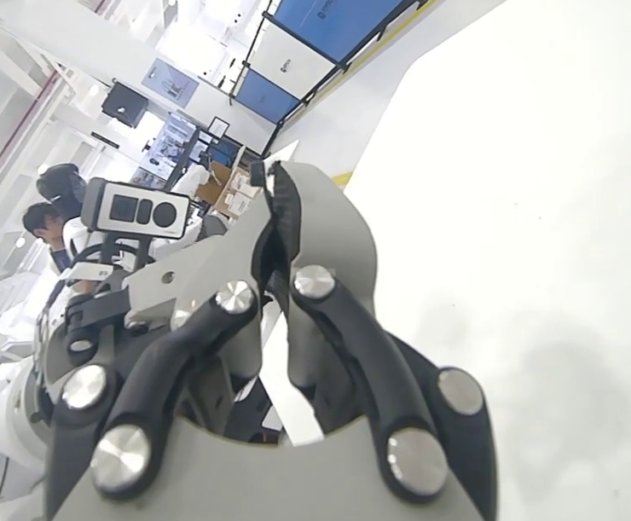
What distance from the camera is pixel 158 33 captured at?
5.445 meters

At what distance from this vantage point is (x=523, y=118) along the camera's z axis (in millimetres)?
346

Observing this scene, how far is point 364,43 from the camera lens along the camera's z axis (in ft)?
11.224

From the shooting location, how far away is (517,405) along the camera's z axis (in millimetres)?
256

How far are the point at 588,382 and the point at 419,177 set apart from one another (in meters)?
0.288

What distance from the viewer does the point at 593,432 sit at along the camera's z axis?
0.716ft

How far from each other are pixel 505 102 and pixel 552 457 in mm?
304

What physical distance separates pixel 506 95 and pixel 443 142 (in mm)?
84

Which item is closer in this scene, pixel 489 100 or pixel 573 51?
pixel 573 51

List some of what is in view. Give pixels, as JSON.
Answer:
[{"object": "zip tie", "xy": [258, 175]}]

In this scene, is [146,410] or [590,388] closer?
[146,410]

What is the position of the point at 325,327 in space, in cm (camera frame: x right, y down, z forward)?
(0.2, 1.4, 9.2)

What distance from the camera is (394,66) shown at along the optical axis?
2660mm

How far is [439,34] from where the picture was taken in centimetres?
220.9

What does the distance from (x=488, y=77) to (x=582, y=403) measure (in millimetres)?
348

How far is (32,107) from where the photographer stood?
5.029 m

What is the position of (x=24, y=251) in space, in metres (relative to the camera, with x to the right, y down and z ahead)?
(-5.020, -0.193, 6.234)

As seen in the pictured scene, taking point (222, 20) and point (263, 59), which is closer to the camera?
point (263, 59)
